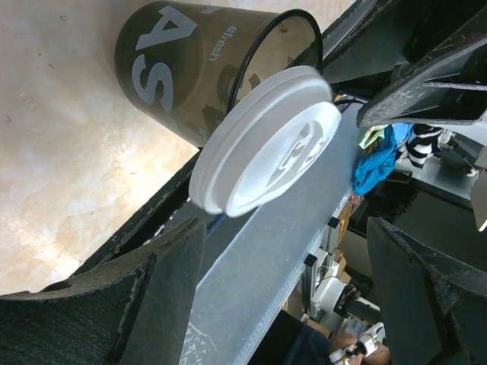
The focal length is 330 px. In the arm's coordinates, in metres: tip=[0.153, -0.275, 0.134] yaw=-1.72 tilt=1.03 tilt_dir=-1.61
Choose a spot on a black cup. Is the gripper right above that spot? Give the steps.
Black cup: at (199, 52)
Going straight down, the gripper lands at: (105, 139)
Offset right in the image ≈ 0.023 m
Offset up in the image ≈ 0.059 m
Image right, in the arm's axes = (cos(yaw), sin(yaw)) = (cos(-1.72), sin(-1.72)) = (-0.149, -0.989)
Image up, in the arm's axes = (-sin(yaw), cos(yaw)) = (0.989, -0.149)
Move = offset right × image right + offset up × image up = 0.023 × (-0.149, -0.989) + 0.059 × (0.989, -0.149) = (0.055, -0.032) m
Goal = tip + move = (0.153, -0.275) + (0.055, -0.032) = (0.208, -0.307) m
Length of the move = √(0.055² + (-0.032)²) = 0.064 m
Lined up (within 0.02 m)? 0.064 ≥ 0.02, so no
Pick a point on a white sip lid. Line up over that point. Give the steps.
White sip lid: at (273, 134)
Going straight down, the gripper lands at: (105, 139)
Offset right in the image ≈ 0.004 m
Offset up in the image ≈ 0.045 m
Image right, in the arm's axes = (cos(yaw), sin(yaw)) = (cos(-1.72), sin(-1.72)) = (-0.149, -0.989)
Image up, in the arm's axes = (-sin(yaw), cos(yaw)) = (0.989, -0.149)
Move = offset right × image right + offset up × image up = 0.004 × (-0.149, -0.989) + 0.045 × (0.989, -0.149) = (0.044, -0.011) m
Goal = tip + move = (0.153, -0.275) + (0.044, -0.011) = (0.197, -0.286) m
Length of the move = √(0.044² + (-0.011)²) = 0.045 m
Lined up before moving (within 0.02 m)? 0.045 ≥ 0.02, so no
